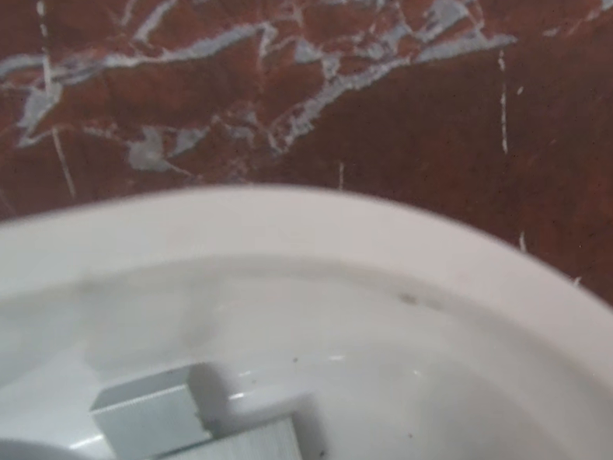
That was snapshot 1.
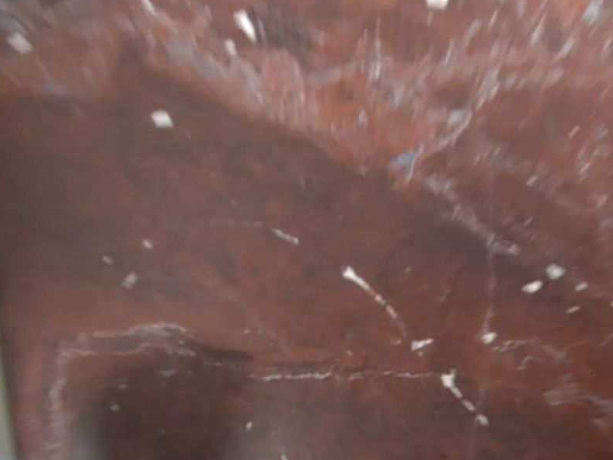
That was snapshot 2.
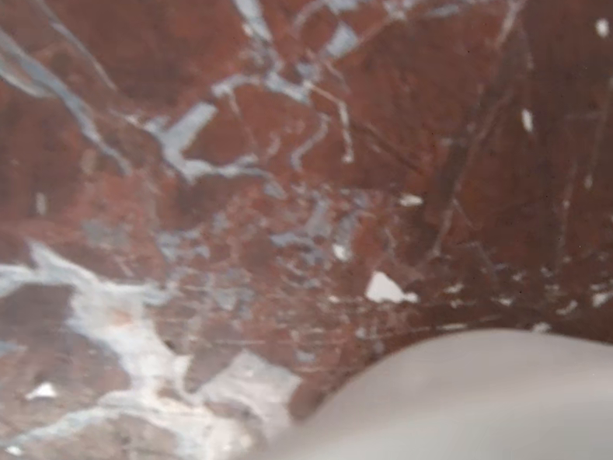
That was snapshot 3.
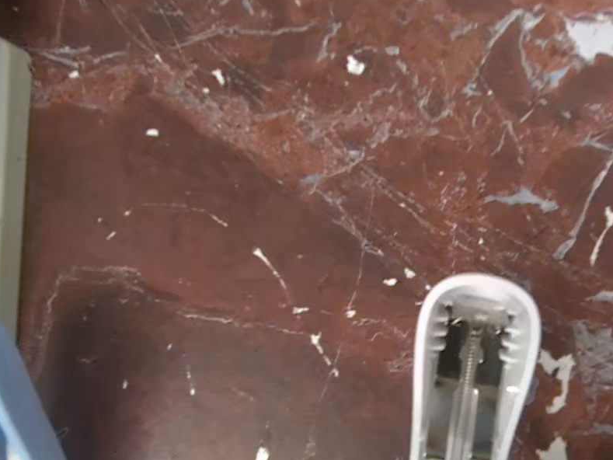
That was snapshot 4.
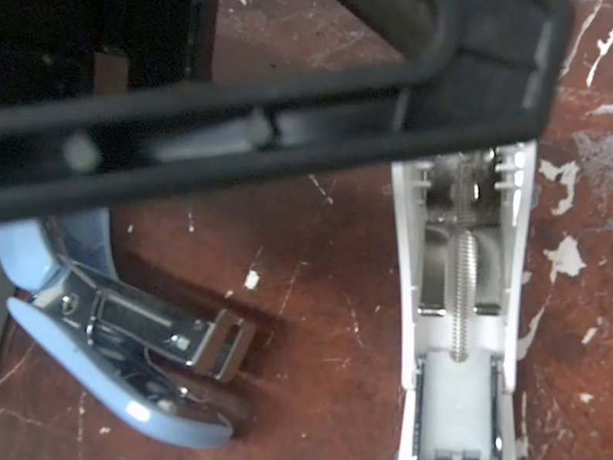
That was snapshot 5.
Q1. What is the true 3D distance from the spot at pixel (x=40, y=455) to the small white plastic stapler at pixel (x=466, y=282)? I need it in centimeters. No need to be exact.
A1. It comes to 11cm.

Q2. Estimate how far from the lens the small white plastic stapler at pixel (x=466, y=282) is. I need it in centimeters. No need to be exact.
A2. It's 10cm away.

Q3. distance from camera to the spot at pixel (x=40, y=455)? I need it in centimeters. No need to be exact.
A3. It's about 14cm away.

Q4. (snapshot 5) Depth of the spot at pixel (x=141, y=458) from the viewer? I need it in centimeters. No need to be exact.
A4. About 13cm from the camera.

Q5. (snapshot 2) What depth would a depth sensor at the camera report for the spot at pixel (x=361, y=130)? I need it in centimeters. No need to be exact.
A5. It's roughly 12cm from the lens.

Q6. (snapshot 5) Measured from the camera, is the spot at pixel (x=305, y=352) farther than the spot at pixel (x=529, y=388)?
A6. Yes.

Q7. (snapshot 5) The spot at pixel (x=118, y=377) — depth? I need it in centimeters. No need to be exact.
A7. It's about 12cm away.

